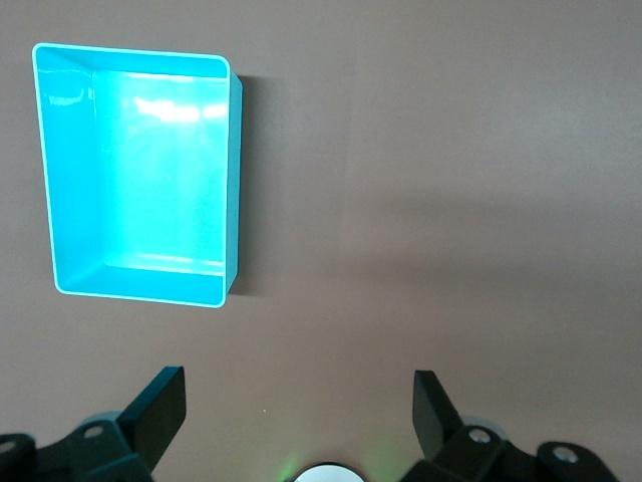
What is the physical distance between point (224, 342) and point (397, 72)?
1.647ft

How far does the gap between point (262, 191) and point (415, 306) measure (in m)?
0.30

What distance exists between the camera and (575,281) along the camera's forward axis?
60.7 centimetres

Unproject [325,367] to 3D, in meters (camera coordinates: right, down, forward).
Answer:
(0.002, 0.206, 0.659)

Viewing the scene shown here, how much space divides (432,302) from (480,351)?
4.77 inches

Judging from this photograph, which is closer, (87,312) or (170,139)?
(170,139)

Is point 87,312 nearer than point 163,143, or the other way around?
point 163,143

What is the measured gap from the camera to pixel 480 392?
659 mm

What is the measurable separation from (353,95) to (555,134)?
296mm

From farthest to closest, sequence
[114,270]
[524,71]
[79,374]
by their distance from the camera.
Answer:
[79,374] > [114,270] > [524,71]

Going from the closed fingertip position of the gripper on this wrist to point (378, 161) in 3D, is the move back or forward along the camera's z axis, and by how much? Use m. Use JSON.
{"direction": "forward", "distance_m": 0.410}

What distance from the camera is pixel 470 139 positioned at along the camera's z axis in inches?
22.13

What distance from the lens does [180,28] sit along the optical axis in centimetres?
54.2

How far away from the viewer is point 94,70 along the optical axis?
56.2 centimetres

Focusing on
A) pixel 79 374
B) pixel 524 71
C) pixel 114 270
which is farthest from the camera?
pixel 79 374

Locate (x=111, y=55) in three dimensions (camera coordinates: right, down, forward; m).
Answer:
(-0.266, -0.237, 0.482)

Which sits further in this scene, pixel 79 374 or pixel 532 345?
pixel 79 374

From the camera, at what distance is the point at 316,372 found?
26.04 inches

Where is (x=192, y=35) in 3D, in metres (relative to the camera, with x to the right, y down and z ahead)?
(-0.186, -0.295, 0.543)

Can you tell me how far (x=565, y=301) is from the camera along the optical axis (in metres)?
0.61

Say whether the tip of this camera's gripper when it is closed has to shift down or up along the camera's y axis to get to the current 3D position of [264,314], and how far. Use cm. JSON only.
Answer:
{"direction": "down", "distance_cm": 5.2}

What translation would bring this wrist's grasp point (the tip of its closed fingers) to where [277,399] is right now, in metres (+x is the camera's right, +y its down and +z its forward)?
(-0.071, 0.206, 0.513)

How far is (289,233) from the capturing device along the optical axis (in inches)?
23.85

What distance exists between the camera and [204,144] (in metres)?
0.58

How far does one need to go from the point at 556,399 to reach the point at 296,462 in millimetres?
470

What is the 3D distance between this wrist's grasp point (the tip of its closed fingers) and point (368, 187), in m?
0.45

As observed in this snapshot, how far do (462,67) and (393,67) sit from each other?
0.316 ft
